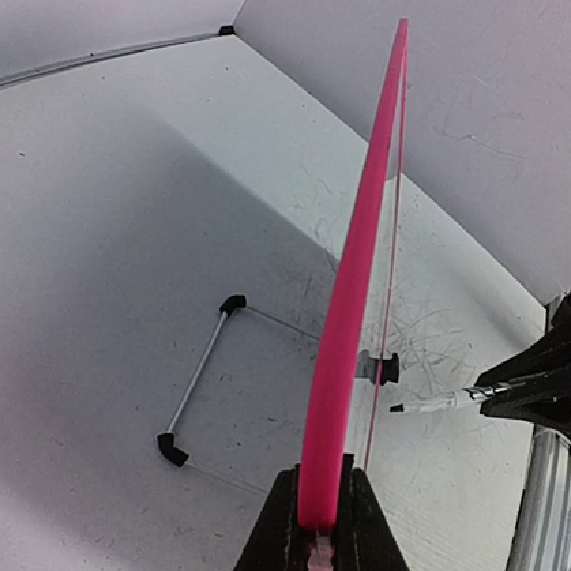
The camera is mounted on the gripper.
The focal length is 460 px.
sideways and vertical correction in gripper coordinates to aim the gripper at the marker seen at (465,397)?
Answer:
73 mm to the right; 82 mm down
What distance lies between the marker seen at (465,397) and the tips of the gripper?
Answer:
About 157 mm
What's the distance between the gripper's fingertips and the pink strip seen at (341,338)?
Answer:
About 43 mm
